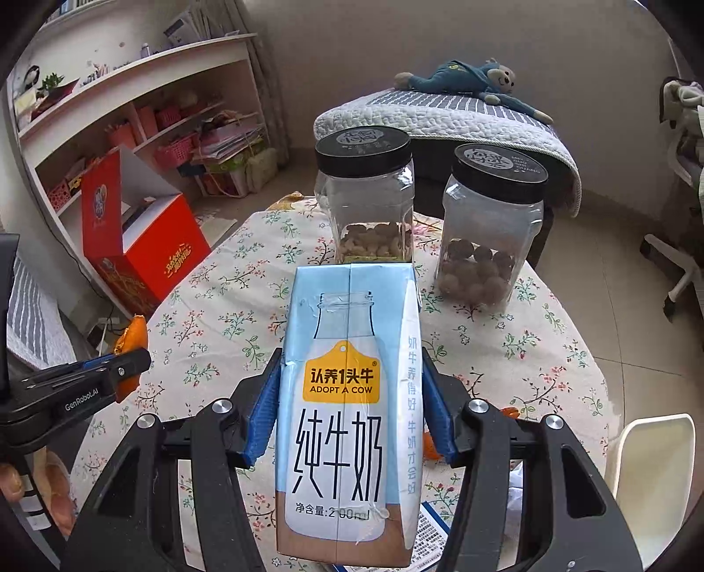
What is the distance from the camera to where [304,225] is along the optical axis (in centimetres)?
40.9

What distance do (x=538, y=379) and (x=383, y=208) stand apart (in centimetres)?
23.2

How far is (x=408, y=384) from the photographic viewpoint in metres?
0.085

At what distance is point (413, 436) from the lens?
76mm

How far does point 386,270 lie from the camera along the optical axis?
0.105m

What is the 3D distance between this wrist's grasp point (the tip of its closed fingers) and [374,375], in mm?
44

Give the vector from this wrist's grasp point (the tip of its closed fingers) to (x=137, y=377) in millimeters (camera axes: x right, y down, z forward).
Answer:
(-158, 29, 16)

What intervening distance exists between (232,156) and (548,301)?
3.753 feet

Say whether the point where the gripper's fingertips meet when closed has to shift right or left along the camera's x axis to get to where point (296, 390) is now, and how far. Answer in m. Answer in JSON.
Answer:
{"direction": "left", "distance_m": 0.020}

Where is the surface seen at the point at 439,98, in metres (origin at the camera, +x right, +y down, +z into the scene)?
(0.220, -0.478, 0.539)

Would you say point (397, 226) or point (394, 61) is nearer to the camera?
point (397, 226)

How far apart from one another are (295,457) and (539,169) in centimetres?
27.3

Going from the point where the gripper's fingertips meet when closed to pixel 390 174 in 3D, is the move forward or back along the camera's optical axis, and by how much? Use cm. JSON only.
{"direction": "forward", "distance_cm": 8.9}

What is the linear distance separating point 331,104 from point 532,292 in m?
1.129

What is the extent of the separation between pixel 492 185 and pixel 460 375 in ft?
0.567

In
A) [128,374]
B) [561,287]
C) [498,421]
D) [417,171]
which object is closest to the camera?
[498,421]

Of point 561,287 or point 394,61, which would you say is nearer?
point 561,287

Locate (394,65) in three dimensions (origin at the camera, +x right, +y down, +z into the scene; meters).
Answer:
(0.162, -0.854, 0.778)

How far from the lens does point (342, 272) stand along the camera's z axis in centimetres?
10.8

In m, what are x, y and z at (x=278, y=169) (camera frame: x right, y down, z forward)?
(-0.366, -0.586, 1.221)

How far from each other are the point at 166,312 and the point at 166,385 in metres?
0.127

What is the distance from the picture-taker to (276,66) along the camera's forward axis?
902 mm

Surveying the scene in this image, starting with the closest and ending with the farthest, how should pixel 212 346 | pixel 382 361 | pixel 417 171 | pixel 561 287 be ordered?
pixel 382 361 → pixel 212 346 → pixel 417 171 → pixel 561 287

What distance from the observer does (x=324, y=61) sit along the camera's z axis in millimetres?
842

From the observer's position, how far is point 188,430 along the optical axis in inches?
2.51

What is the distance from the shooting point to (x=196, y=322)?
1.051 ft
